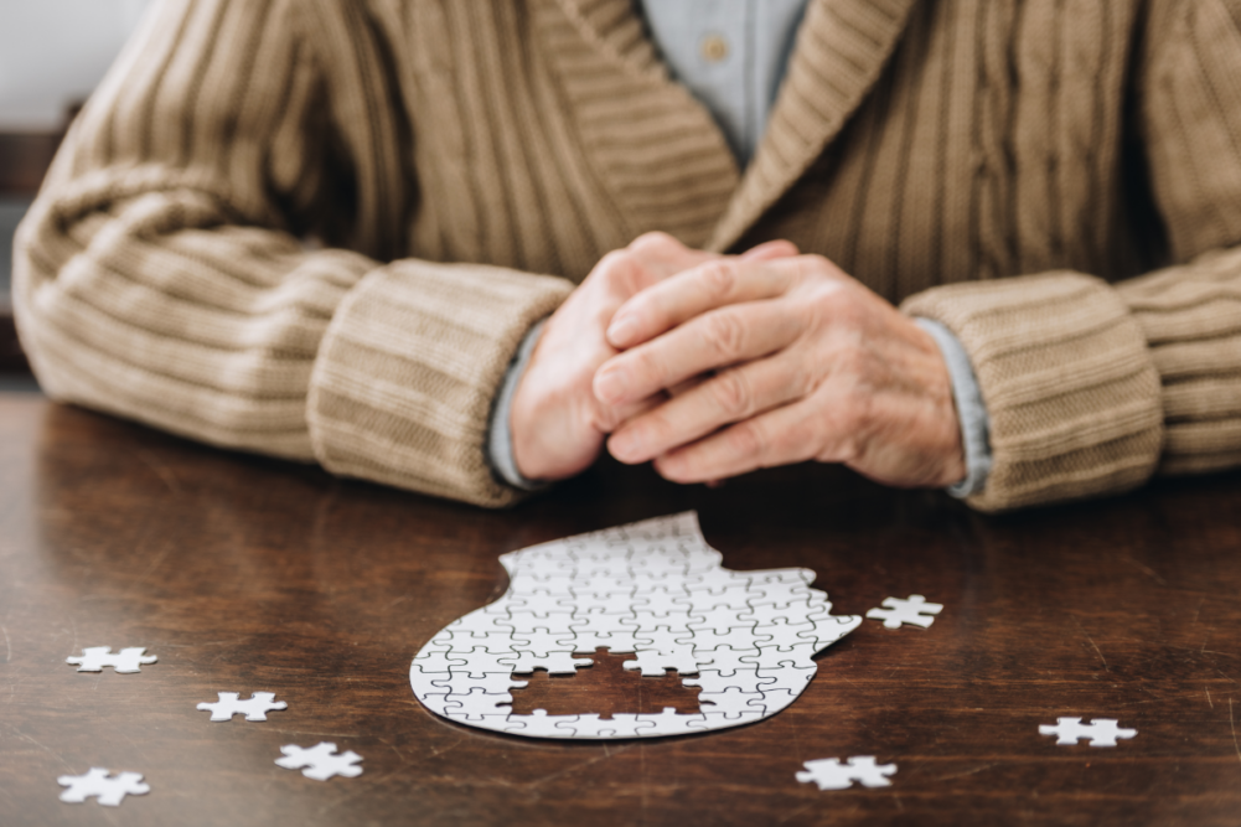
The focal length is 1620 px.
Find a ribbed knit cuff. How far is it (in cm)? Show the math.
Pixel: (423, 373)
Edge pixels: (358, 476), (490, 267)
Size in pixels = sqrt((490 - 358)**2 + (476 - 267)**2) = 247 px
True size ~ 11.6 cm
Depth = focal length * true size / size in pixels = 1620 * 11.6 / 247 = 76.1 cm
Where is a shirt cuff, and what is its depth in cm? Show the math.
Pixel: (965, 408)
Edge pixels: (942, 324), (982, 490)
Size in pixels = sqrt((982 - 942)**2 + (490 - 324)**2) = 171 px
True size ~ 7.6 cm
Depth = focal length * true size / size in pixels = 1620 * 7.6 / 171 = 72.0 cm
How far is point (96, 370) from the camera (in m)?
0.851
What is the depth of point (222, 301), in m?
0.822
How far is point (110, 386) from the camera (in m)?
0.848
